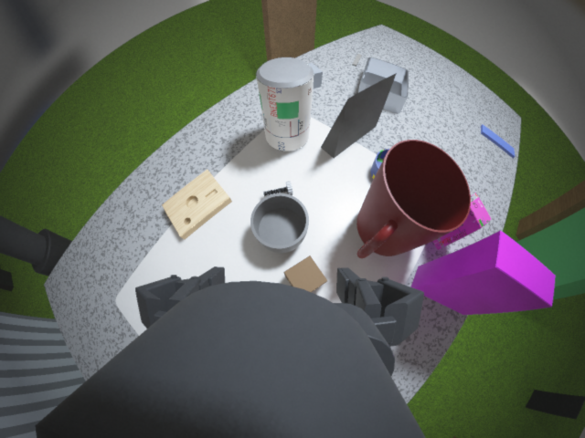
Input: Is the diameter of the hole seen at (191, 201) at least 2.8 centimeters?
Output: no
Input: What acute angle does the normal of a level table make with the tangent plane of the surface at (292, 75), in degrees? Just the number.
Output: 90
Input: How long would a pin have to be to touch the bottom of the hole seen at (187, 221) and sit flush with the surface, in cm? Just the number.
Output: 0.9
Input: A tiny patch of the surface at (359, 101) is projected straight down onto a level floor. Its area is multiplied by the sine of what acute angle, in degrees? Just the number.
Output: 0
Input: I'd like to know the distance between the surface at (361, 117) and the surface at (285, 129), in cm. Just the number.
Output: 10.3
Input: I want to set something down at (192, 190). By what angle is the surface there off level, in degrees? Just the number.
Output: 0
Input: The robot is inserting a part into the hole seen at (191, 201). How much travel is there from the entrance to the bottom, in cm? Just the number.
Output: 0.8
